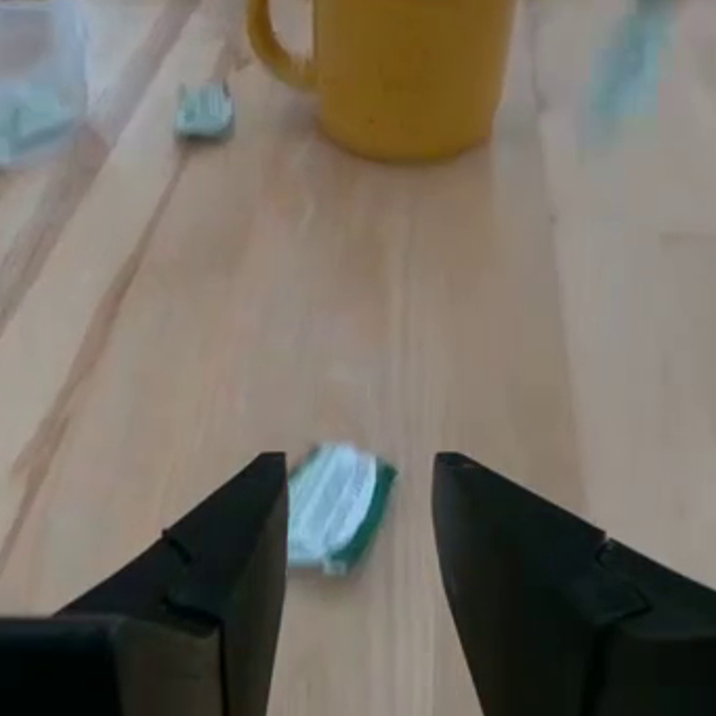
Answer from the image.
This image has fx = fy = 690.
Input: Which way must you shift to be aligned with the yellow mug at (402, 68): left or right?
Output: right
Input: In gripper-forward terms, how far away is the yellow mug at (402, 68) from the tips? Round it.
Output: 10in
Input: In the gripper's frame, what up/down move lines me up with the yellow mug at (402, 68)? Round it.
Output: 3in up
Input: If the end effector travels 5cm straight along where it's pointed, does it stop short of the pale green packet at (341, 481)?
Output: yes
